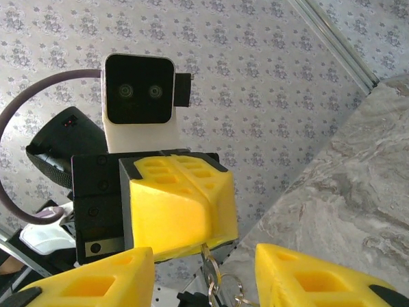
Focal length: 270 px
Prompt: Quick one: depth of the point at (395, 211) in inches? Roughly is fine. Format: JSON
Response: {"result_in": 18}

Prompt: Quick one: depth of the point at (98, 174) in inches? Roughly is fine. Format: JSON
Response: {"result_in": 6}

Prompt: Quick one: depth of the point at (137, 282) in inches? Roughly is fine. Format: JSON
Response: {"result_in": 3}

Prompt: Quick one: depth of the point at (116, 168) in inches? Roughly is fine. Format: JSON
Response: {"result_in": 6}

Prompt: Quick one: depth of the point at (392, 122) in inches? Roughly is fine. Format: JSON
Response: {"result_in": 24}

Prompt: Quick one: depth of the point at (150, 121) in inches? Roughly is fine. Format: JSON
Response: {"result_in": 7}

